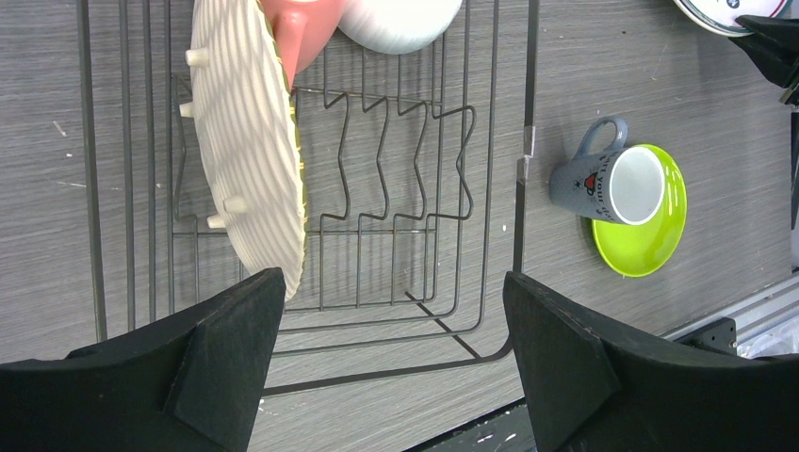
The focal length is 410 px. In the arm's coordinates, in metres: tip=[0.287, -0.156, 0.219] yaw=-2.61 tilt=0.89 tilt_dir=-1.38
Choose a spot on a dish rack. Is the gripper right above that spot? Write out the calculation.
Dish rack: pixel (403, 197)
Where the gripper would land: (301, 238)
Offset right in the picture ≈ 0.090 m
Offset up in the picture ≈ 0.035 m
Picture right, in the arm's axes = (cos(yaw), sin(yaw)) = (cos(-2.61), sin(-2.61)) = (-0.862, -0.507)
Picture up, in the arm's axes = (-sin(yaw), cos(yaw)) = (0.507, -0.862)
Move = offset right · picture right + offset up · picture up = 0.090 · (-0.862, -0.507) + 0.035 · (0.507, -0.862) = (-0.060, -0.076) m
Goal = tip + move = (0.287, -0.156) + (-0.060, -0.076) = (0.227, -0.232) m
Distance to move = √((-0.060)² + (-0.076)²) = 0.097 m
Lined up (within 0.02 m)? 0.097 ≥ 0.02, so no
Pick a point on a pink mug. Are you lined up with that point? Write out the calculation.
Pink mug: pixel (306, 30)
Where the gripper would land: (301, 238)
Offset right in the picture ≈ -0.015 m
Offset up in the picture ≈ 0.120 m
Picture right, in the arm's axes = (cos(yaw), sin(yaw)) = (cos(-2.61), sin(-2.61)) = (-0.862, -0.507)
Picture up, in the arm's axes = (-sin(yaw), cos(yaw)) = (0.507, -0.862)
Move = offset right · picture right + offset up · picture up = -0.015 · (-0.862, -0.507) + 0.120 · (0.507, -0.862) = (0.074, -0.096) m
Goal = tip + move = (0.287, -0.156) + (0.074, -0.096) = (0.361, -0.252) m
Distance to move = √(0.074² + (-0.096)²) = 0.121 m
Lined up (within 0.02 m)? 0.121 ≥ 0.02, so no
